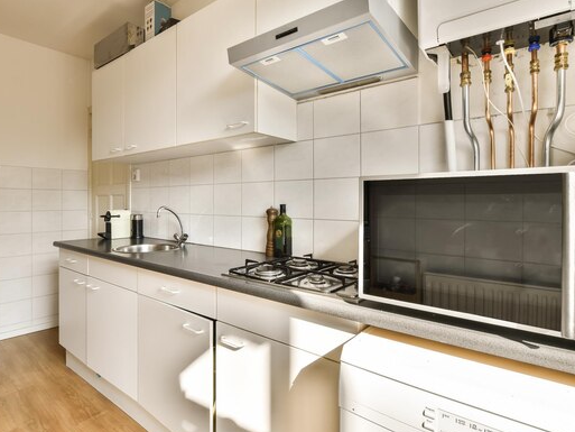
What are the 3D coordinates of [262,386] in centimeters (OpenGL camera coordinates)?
(-9, -58, -115)

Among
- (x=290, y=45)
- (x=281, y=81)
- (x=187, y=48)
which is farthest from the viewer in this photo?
(x=187, y=48)

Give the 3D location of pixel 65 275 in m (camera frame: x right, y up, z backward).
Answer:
(-1.47, -0.39, -2.14)

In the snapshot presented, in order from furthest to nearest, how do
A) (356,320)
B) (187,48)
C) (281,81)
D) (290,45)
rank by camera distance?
(187,48) > (281,81) > (290,45) > (356,320)

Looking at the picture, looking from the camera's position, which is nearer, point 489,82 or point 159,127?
point 489,82

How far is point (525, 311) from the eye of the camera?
768mm

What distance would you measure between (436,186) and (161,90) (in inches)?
62.3

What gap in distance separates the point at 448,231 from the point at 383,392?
414mm

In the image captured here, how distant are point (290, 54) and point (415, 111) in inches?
21.3

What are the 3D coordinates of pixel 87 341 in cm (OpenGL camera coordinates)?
(-119, -75, -193)

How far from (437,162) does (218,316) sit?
1017 millimetres

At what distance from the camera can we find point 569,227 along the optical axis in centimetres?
71

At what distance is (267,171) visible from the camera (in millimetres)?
1799

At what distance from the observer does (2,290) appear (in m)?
2.66

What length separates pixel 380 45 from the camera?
1.14 m

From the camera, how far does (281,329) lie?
1.10 m

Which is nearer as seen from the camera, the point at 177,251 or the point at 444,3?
the point at 444,3

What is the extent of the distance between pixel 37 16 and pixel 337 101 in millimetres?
2420

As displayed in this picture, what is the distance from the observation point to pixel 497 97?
1.20 m

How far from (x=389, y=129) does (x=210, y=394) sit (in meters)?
1.28

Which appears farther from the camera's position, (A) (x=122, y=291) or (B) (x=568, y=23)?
(A) (x=122, y=291)

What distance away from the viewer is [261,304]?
115 centimetres

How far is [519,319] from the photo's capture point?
0.77 meters
